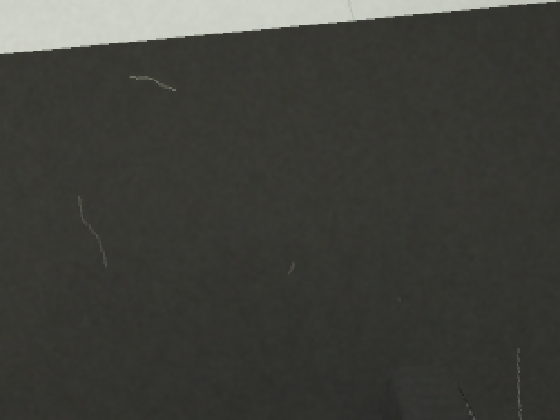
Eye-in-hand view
Check if point (9, 181) is closer to camera than point (464, 102). Reply YES or NO.
=> YES
For this image, determine the depth of point (91, 352). Report lengths in millimeters. Use a full sentence.
=> The distance from the camera to point (91, 352) is 139 mm.
Estimate the distance that separates point (200, 411) and point (294, 281). Report lengths in millimeters. Use a full sentence.
=> From point (200, 411) to point (294, 281) it is 30 mm.
So how far away from us is point (303, 95) in this picture, in millimeters? Use a full sentence.
=> The camera is separated from point (303, 95) by 156 mm.
How far is point (9, 181) to point (464, 102), in millimeters? Use a full sentence.
=> distance from point (9, 181) to point (464, 102) is roughly 92 mm
How far off is point (91, 352) from point (522, 397), in millimeters? Use a full sentence.
=> Measured in 3D, the distance from point (522, 397) to point (91, 352) is 87 mm.
distance from camera to point (522, 397), in millimeters? Use a full sentence.
=> From where the picture was taken, point (522, 397) is about 162 mm away.
